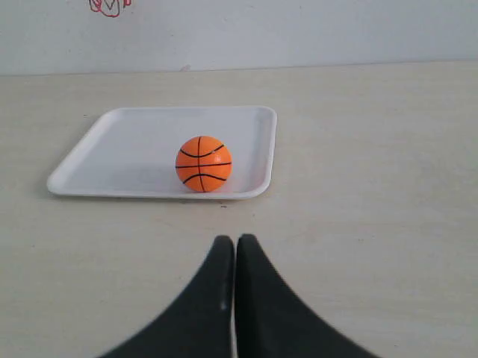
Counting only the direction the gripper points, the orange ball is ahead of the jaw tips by 25 centimeters.
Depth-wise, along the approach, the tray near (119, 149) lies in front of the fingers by 37 centimeters.
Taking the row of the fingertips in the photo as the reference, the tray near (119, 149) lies above it.
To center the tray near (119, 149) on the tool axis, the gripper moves 15 centimeters to the left and 8 centimeters down.
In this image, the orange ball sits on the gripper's left.
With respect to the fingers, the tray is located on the left.
